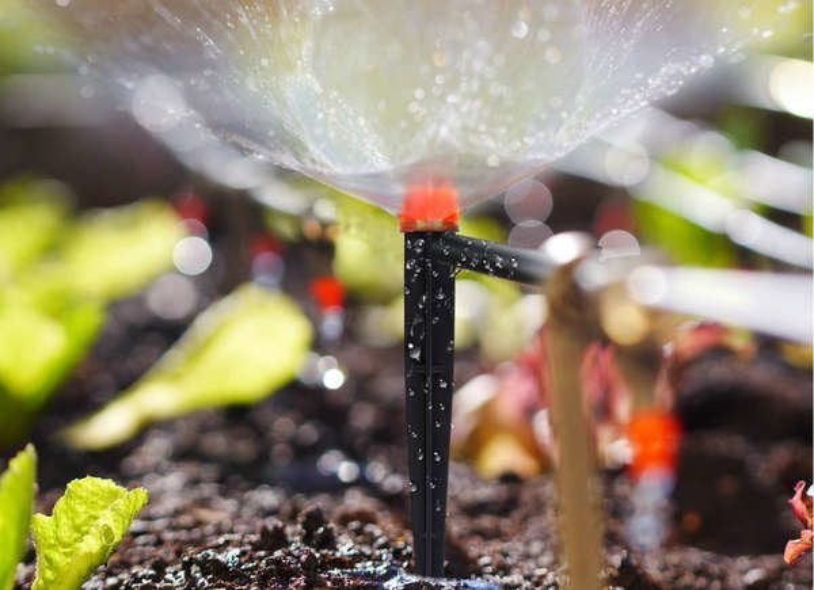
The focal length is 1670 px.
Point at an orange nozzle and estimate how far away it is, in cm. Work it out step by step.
Position in the image: (653, 441)
Edges: (650, 469), (657, 410)
Span in pixels = √((657 - 650)² + (469 - 410)²) = 59 px
Actual span ≈ 2.4 cm
Distance = focal length × actual span / span in pixels = 1670 × 2.4 / 59 = 67.9 cm
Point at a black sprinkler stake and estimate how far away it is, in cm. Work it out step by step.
Position in the image: (440, 364)
Edges: (418, 573), (459, 236)
Span in pixels = √((459 - 418)² + (573 - 236)²) = 339 px
Actual span ≈ 9.2 cm
Distance = focal length × actual span / span in pixels = 1670 × 9.2 / 339 = 45.3 cm
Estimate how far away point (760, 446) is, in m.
0.779
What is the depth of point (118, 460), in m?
0.729
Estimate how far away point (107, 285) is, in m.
0.921
